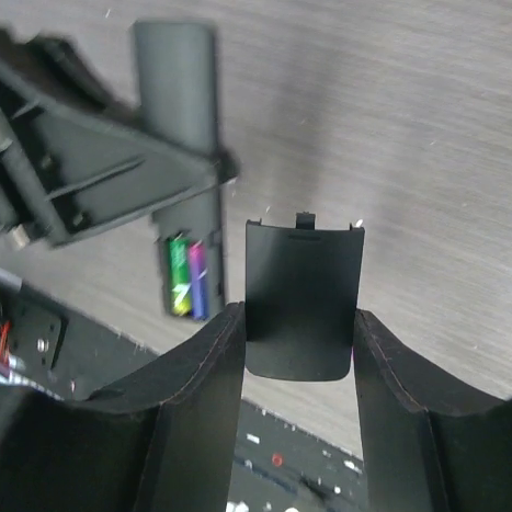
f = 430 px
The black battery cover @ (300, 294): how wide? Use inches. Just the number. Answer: 1.5
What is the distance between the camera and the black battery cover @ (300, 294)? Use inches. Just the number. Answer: 5.6
